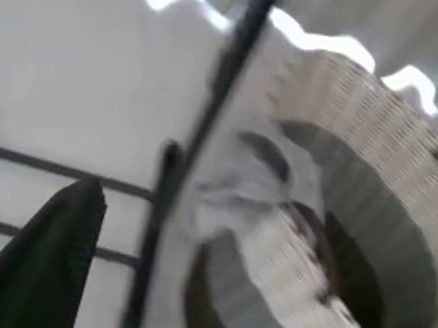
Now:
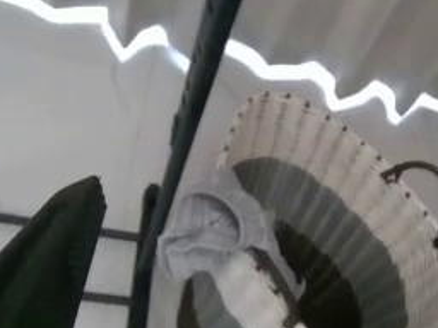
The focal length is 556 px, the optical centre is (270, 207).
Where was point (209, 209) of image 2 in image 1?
[251, 155]
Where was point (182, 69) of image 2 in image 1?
[216, 24]
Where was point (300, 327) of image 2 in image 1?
[337, 302]
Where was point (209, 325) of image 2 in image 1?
[223, 295]
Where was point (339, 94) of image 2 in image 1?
[378, 73]
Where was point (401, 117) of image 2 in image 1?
[436, 108]
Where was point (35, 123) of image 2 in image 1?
[53, 61]
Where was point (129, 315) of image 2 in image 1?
[133, 276]
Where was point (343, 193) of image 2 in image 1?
[382, 170]
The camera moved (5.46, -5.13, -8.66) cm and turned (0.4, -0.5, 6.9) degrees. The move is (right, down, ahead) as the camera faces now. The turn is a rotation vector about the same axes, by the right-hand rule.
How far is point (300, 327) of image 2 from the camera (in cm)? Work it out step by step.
Same point in image 1: (337, 302)
Lens distortion: small
Corrected for the turn = (337, 302) rotated by (-0.4, 0.5, -6.9) degrees = (353, 297)
Shift in x = 353 - 300 = 53 px
Pixels from centre = 353 - 270 = 83 px
Depth = (focal length * move right - pixels from centre * move ahead) / shift = (556 * 5.46 - 83 * (-8.66)) / 53 = (3035.76 - (-718.78)) / 53 = 3754.54 / 53 = 70.8 cm
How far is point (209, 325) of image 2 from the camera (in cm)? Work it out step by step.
Same point in image 1: (223, 295)
Lens distortion: small
Corrected for the turn = (223, 295) rotated by (-0.4, 0.5, -6.9) degrees = (239, 304)
Shift in x = 239 - 209 = 30 px
Pixels from centre = 239 - 270 = -31 px
Depth = (focal length * move right - pixels from centre * move ahead) / shift = (556 * 5.46 - (-31) * (-8.66)) / 30 = (3035.76 - 268.46) / 30 = 2767.3 / 30 = 92.2 cm
